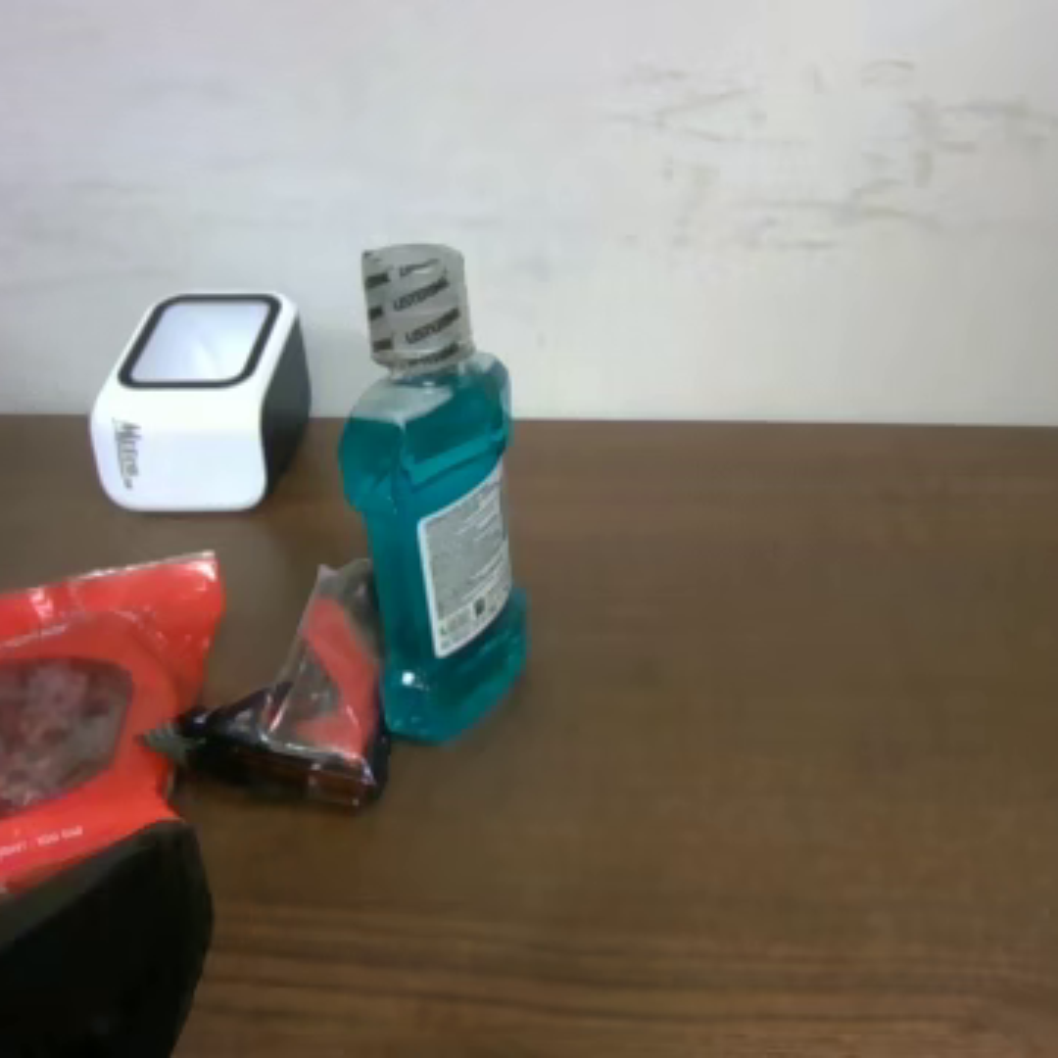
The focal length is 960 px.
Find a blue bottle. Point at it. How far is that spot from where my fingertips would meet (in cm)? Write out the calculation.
Where the fingertips would meet: at (662, 876), depth ≈ 9.5 cm
Blue bottle: at (427, 424), depth ≈ 30.2 cm
Ahead = object depth - fingertip depth = 30.2 - 9.5 = 20.7 cm
Right of the fingertips ≈ -7.5 cm
Down from the fingertips ≈ -6.7 cm
Straight-line distance = √(ahead² + right² + down²) = √(20.7² + (-7.5)² + (-6.7)²) = 23.0 cm
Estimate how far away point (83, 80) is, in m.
0.543
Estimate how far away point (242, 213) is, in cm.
57.7
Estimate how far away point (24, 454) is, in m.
0.589
